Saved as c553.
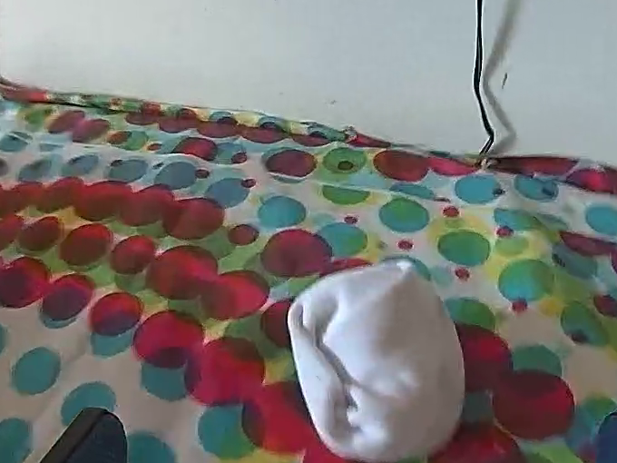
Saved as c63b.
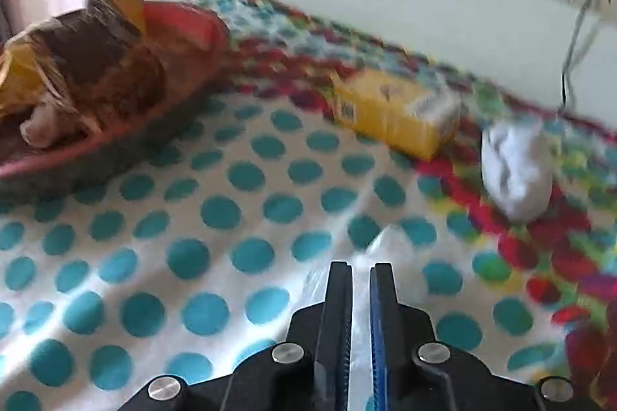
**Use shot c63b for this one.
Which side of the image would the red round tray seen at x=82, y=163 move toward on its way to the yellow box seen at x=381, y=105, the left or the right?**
right

